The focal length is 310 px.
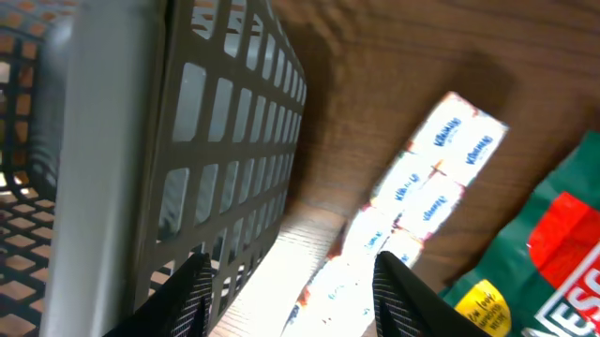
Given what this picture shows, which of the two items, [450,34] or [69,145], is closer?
[69,145]

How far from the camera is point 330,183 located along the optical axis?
326mm

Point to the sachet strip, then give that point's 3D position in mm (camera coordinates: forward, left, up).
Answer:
(412, 196), at (237, -90, -23)

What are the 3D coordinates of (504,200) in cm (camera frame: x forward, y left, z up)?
(27.9, -19.2, -3.1)

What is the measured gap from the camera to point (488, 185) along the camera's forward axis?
11.12 inches

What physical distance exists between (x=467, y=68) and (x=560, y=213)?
146mm

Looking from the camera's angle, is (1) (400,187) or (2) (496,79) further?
(2) (496,79)

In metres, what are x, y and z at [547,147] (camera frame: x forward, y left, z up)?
(0.268, -0.222, 0.018)

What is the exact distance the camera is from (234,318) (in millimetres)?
369

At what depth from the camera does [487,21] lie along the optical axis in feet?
0.91

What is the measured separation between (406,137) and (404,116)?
0.02 meters

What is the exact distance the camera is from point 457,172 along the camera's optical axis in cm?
22.5

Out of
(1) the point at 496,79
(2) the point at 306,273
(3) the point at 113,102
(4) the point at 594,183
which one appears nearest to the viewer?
(3) the point at 113,102

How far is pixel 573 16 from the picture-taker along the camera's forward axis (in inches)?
10.15

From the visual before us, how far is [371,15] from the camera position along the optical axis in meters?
0.31

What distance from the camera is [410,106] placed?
0.30 m

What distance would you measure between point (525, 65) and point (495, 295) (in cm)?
20.5
